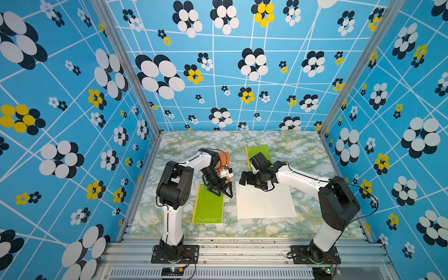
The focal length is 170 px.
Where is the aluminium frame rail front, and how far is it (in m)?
(152, 259), 0.738 m
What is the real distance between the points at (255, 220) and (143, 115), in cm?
91.4
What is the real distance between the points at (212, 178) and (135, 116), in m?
0.600
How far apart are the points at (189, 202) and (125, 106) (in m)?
0.616
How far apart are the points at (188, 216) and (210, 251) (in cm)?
19.2
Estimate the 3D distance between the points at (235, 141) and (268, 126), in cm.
26.7
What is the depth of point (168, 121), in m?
1.203
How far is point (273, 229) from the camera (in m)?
0.826
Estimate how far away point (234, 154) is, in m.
1.108
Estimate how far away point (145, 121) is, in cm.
111.6
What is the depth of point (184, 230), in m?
0.820
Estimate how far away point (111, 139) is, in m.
0.797
